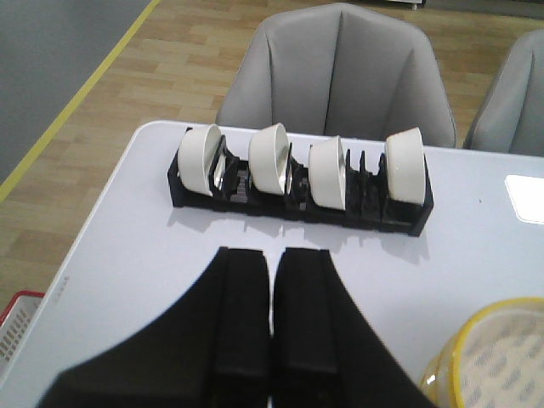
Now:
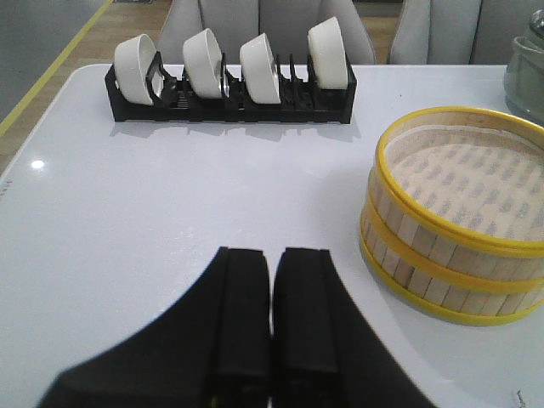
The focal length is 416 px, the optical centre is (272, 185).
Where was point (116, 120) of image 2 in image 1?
[174, 205]
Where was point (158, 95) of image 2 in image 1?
[218, 186]
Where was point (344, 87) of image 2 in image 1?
[420, 203]
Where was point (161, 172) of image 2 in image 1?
hidden
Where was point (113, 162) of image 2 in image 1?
[167, 265]
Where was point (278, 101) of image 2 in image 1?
[342, 207]
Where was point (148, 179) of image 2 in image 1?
hidden
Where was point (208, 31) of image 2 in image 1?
[279, 125]
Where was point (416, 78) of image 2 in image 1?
[499, 175]
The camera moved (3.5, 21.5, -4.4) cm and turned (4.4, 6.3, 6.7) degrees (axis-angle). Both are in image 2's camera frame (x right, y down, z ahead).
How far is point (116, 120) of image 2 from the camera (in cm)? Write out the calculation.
In image 1: (174, 205)
Lens distortion: small
Without the rotation = (174, 205) rotated by (-4.4, -6.3, -6.7) degrees = (128, 253)
Shift in y = 253 - 120 = 133 px
Pixels from centre = 253 - 185 = 68 px
Depth = (focal length × move down - pixels from centre × move ahead) / shift = (416 × 21.5 - 68 × (-4.4)) / 133 = (8944 - (-299.2)) / 133 = 9243.2 / 133 = 69.5 cm
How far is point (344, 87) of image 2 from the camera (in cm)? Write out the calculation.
In image 1: (420, 203)
Lens distortion: small
Without the rotation = (420, 203) rotated by (-4.4, -6.3, -6.7) degrees = (374, 220)
Shift in y = 220 - 87 = 133 px
Pixels from centre = 220 - 185 = 35 px
Depth = (focal length × move down - pixels from centre × move ahead) / shift = (416 × 21.5 - 35 × (-4.4)) / 133 = (8944 - (-154)) / 133 = 9098 / 133 = 68.4 cm
